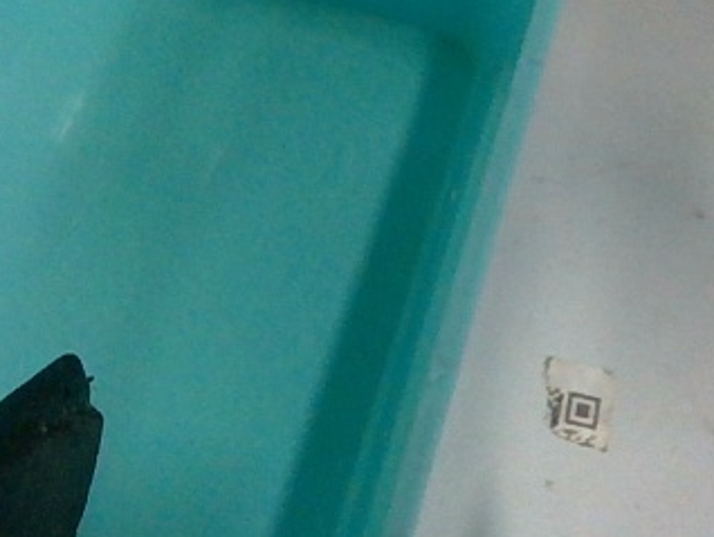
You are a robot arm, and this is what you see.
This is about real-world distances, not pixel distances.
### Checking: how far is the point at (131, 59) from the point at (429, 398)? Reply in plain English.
Just about 16.4 centimeters.

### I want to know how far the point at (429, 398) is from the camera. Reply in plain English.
11.5 centimeters or so.

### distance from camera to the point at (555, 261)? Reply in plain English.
22.8 centimeters.

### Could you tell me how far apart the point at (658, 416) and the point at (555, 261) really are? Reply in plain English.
4.4 centimeters

